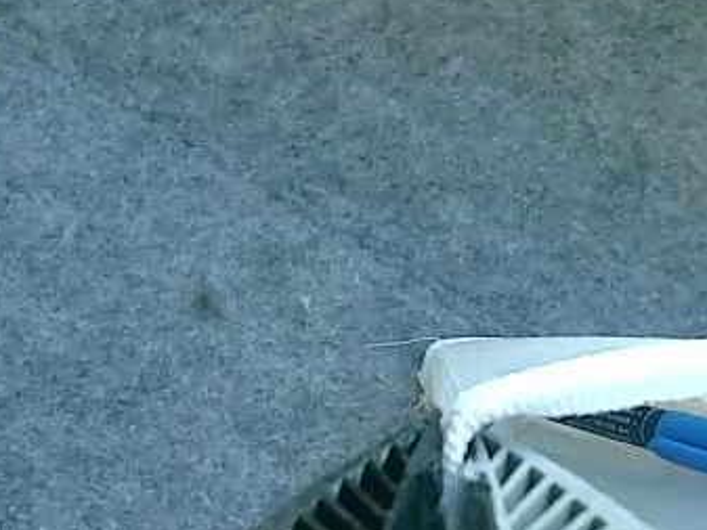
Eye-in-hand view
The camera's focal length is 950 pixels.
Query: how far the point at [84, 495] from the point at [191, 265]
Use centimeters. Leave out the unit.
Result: 8.2
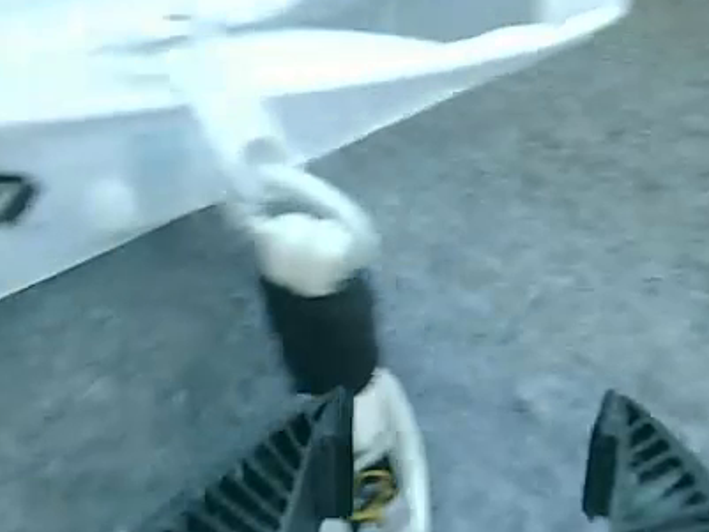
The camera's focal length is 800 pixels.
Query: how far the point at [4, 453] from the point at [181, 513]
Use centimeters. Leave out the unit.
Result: 17.2
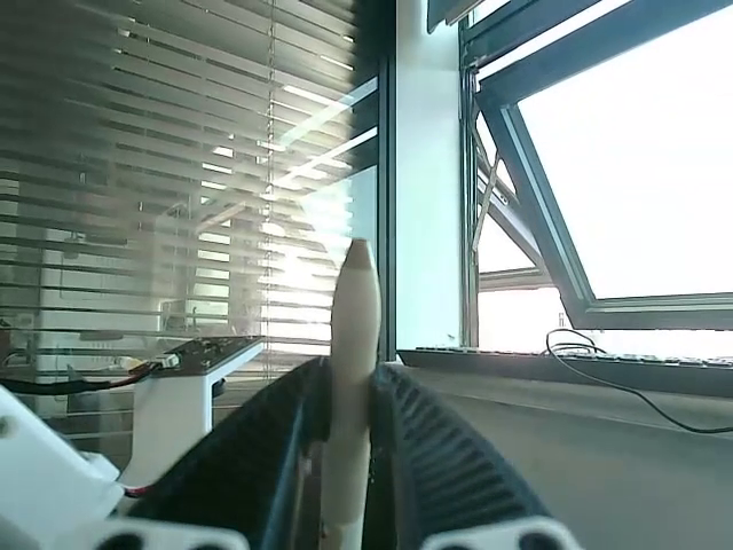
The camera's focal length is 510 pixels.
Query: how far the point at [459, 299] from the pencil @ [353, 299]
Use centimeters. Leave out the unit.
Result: 74.7
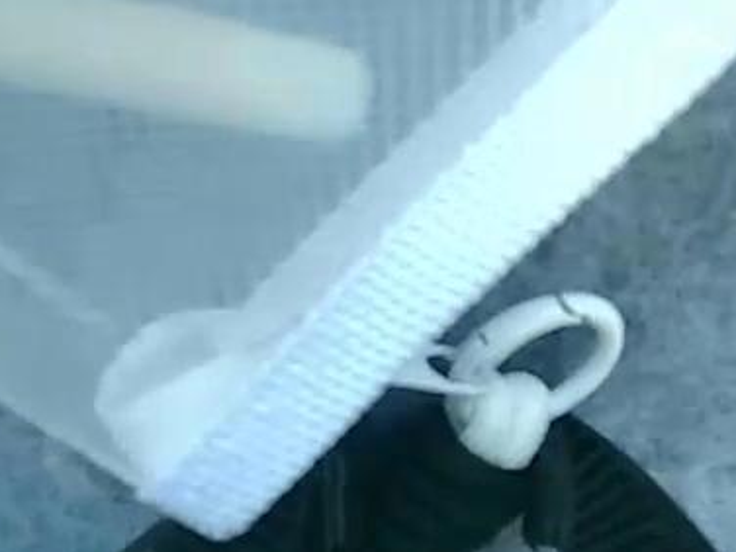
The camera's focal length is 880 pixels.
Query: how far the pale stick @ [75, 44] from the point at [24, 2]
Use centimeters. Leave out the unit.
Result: 0.7
